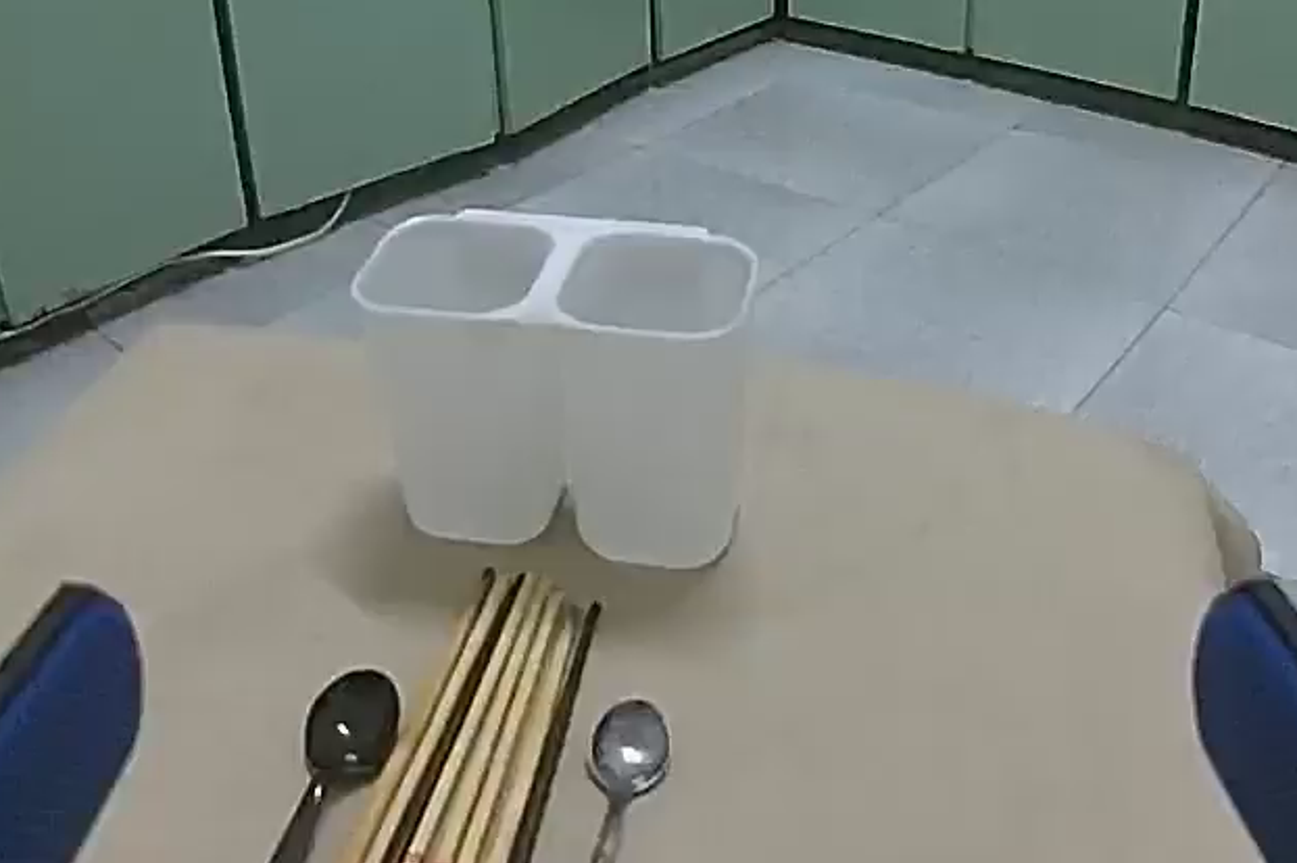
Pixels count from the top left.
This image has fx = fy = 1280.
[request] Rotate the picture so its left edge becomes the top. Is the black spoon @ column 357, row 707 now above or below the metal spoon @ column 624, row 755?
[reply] above
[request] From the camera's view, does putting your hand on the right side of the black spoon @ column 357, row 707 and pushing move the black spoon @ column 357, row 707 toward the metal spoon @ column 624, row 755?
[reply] no
